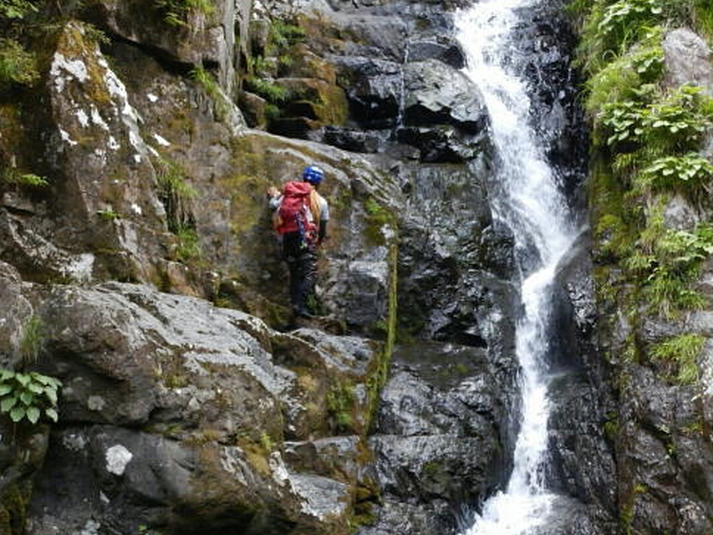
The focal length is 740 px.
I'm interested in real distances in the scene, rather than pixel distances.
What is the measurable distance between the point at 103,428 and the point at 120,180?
293 centimetres

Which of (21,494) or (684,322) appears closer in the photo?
(21,494)

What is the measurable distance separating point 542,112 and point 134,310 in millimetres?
10649

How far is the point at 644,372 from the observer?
27.7 ft

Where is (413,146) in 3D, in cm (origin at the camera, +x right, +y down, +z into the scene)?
(105, -224, 1366)

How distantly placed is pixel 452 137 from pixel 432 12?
703 centimetres

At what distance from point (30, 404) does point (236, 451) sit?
1916 millimetres

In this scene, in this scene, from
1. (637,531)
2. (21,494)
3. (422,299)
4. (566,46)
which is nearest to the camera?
(21,494)

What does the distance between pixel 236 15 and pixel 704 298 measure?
29.6 feet

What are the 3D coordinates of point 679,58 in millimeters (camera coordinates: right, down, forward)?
(4655, -3009, 10608)

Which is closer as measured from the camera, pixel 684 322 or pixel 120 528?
pixel 120 528

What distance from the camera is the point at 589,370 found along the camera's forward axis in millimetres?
10027

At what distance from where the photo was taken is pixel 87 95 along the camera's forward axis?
26.9 feet

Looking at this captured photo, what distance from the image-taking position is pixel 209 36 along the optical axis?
35.6ft

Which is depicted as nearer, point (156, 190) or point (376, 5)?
point (156, 190)

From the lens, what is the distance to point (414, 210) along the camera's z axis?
40.0 feet

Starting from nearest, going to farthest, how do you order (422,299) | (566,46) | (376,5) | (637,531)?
1. (637,531)
2. (422,299)
3. (566,46)
4. (376,5)

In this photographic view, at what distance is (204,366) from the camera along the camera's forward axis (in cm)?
723

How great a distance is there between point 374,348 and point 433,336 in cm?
132

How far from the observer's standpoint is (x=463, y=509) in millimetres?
8803

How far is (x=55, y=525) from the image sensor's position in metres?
6.33

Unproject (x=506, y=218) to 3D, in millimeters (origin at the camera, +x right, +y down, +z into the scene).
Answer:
(2631, -853, 12935)

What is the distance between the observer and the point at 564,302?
10.8 m
